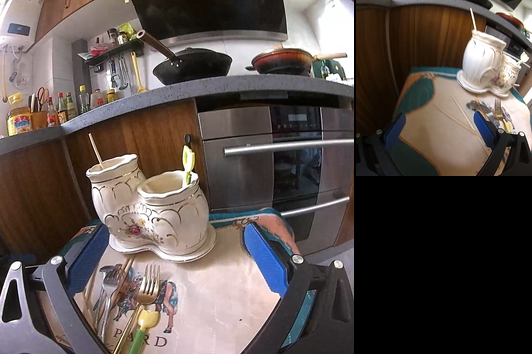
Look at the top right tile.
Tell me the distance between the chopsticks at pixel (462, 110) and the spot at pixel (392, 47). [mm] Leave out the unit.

424

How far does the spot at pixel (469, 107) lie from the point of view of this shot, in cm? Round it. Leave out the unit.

19

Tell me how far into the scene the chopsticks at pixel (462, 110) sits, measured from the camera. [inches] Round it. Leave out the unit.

7

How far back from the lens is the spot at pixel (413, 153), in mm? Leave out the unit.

100

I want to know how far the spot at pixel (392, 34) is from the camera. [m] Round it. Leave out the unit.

0.30

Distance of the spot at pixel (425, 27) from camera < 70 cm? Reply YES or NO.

YES.

